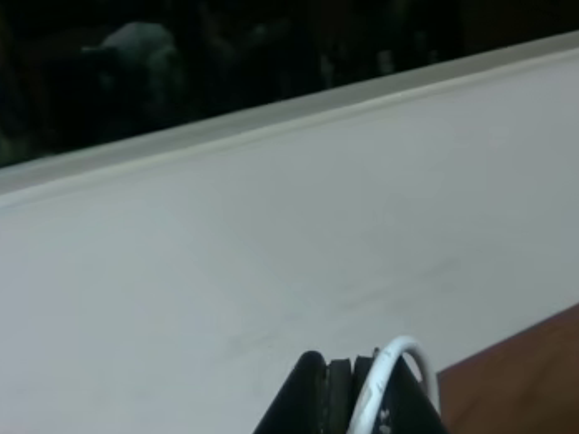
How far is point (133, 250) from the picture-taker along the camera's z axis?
0.540 m

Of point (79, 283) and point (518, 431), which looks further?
point (518, 431)

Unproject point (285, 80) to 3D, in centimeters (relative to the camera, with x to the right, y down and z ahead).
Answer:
(-0.3, -16.3, 64.4)

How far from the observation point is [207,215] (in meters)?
0.552

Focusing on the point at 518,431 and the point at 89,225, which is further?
the point at 518,431

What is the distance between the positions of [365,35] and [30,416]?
547 millimetres

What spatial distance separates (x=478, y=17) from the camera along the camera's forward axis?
70.1 centimetres

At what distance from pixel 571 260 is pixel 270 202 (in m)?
0.465

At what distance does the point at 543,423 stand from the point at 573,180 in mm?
324

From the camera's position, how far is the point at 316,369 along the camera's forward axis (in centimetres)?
8.5

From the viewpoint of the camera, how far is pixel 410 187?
2.030ft

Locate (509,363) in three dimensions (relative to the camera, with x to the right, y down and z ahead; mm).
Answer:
(291, 193, 691)

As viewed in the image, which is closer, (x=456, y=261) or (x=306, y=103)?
(x=306, y=103)

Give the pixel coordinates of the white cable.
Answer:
(380, 391)

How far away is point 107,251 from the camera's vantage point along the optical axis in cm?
53.3

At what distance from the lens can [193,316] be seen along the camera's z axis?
0.577m

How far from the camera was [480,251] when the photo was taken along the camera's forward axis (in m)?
0.679

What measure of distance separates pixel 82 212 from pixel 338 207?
0.835ft
